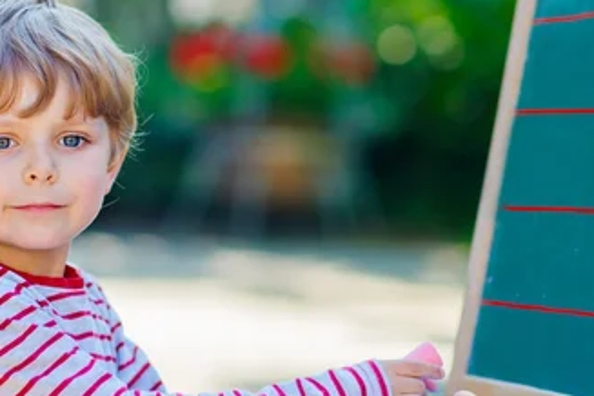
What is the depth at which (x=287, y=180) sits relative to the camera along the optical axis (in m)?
30.3

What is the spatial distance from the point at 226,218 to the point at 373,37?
260 centimetres

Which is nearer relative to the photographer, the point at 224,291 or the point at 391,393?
the point at 391,393

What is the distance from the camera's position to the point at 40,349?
12.6 feet

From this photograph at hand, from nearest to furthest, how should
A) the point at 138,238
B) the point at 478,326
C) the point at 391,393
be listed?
the point at 391,393, the point at 478,326, the point at 138,238

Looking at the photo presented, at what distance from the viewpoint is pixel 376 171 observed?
3251 cm

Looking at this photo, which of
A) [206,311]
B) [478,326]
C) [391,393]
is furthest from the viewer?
[206,311]

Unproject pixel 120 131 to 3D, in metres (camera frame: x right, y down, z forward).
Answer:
(-0.24, -0.09, 4.21)

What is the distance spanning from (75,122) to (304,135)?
25634 millimetres

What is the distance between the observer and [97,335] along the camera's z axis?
13.6 ft

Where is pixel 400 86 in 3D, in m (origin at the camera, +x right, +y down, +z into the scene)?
(1.04, -1.12, 30.69)

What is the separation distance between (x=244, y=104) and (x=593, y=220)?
2456 cm

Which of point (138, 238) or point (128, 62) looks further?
point (138, 238)

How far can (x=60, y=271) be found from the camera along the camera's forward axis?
168 inches

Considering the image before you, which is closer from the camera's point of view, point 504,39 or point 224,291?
point 224,291

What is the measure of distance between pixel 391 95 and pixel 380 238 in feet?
6.09

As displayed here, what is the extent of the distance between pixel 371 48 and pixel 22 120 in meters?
25.6

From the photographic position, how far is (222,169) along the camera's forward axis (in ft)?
100

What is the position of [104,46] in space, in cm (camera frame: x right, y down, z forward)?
(-26, -20, 412)

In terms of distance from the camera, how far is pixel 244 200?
98.8ft

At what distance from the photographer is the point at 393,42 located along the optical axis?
30.4 metres

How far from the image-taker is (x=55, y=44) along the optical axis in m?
4.00

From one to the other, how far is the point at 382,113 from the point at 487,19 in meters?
1.40
